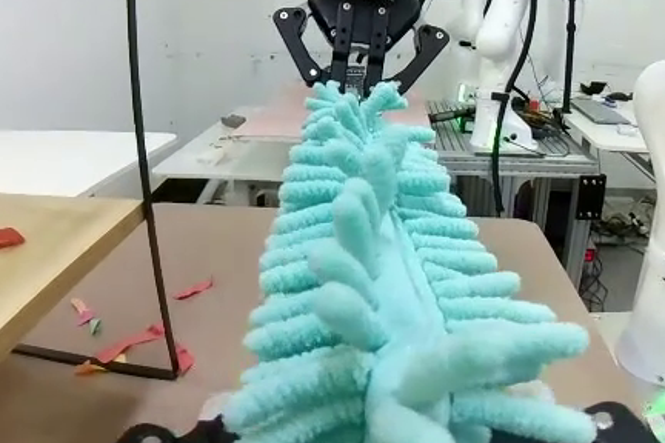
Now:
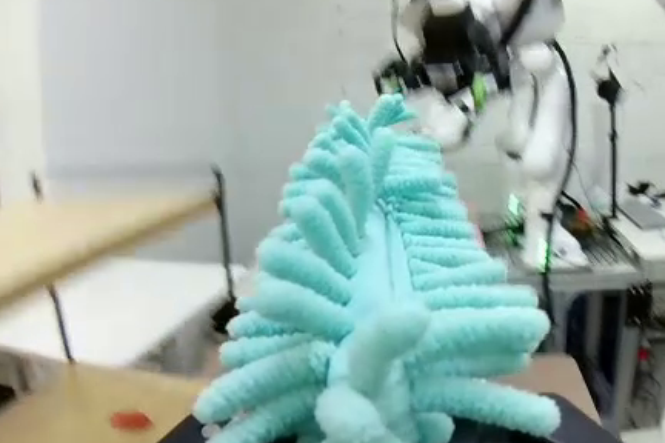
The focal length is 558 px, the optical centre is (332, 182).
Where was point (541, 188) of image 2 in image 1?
[494, 69]
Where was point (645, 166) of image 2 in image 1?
[595, 71]
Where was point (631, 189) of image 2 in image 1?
[584, 88]
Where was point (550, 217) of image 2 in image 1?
[503, 99]
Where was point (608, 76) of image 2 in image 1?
out of view
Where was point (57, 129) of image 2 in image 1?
out of view
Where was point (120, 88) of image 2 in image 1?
out of view
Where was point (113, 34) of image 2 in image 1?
out of view
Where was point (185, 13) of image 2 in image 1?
out of view
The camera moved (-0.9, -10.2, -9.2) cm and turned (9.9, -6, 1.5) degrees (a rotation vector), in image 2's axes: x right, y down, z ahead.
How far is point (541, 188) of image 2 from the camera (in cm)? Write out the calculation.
Match in image 1: (494, 69)
Lens distortion: too large to triangulate
Estimated depth: about 172.2 cm
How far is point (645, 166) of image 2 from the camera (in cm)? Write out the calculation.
Match in image 1: (595, 71)
Lens distortion: too large to triangulate
Estimated depth: about 303.8 cm
